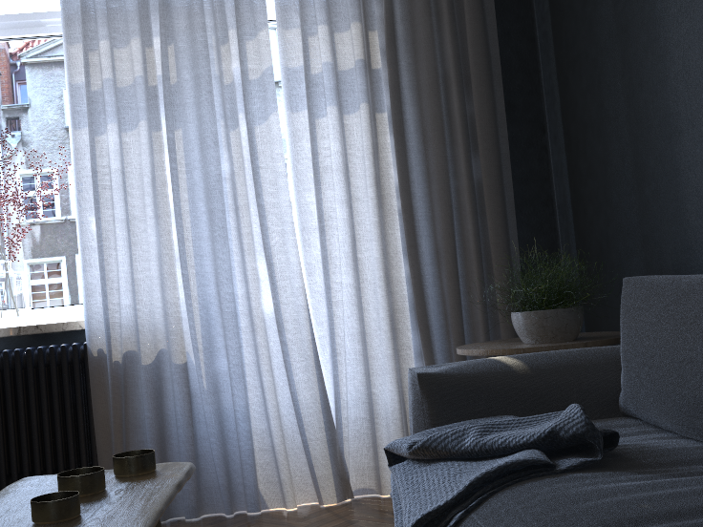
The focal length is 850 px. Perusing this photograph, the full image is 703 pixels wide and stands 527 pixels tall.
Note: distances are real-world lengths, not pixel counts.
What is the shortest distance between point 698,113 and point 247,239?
1.77 metres

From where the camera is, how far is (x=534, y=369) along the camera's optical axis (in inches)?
93.9

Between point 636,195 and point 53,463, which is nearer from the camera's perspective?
point 636,195

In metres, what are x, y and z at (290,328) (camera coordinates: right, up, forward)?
(-0.25, -0.26, 3.43)

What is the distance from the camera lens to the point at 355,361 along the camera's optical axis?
353cm

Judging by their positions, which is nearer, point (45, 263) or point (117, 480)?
point (117, 480)

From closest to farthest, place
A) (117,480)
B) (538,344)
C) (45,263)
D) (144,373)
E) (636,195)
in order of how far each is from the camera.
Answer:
(117,480) < (538,344) < (636,195) < (144,373) < (45,263)

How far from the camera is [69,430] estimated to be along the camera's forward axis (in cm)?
344

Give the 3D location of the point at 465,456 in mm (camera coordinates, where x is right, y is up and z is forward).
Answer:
(263, -446, 1956)

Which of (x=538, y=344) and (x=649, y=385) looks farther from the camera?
(x=538, y=344)

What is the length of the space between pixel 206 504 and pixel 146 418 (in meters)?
0.43

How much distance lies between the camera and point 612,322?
10.7ft

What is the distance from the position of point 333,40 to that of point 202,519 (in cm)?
203

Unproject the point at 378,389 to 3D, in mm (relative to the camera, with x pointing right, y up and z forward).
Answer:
(112, -519, 3480)

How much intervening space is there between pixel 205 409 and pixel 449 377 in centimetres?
137

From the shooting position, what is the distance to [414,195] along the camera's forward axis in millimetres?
3536

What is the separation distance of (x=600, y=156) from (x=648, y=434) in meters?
1.47

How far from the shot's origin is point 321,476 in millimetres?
3400

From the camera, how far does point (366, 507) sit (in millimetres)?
3310

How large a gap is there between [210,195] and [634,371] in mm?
1955

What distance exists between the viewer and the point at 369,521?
10.1 ft

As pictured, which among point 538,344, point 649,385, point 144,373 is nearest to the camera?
point 649,385

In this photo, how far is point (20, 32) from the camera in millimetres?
3854
